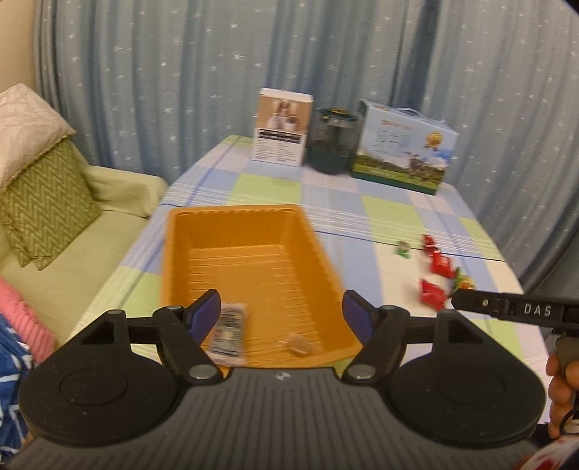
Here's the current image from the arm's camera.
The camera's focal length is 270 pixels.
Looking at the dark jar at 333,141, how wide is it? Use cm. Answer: 12.5 centimetres
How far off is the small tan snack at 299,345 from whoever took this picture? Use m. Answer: Roughly 0.307 metres.
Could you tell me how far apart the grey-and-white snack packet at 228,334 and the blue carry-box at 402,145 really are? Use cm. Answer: Approximately 62.4 centimetres.
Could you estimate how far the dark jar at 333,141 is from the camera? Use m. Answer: Depth: 0.669 metres.
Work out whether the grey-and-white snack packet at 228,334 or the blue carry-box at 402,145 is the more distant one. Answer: The blue carry-box is farther.
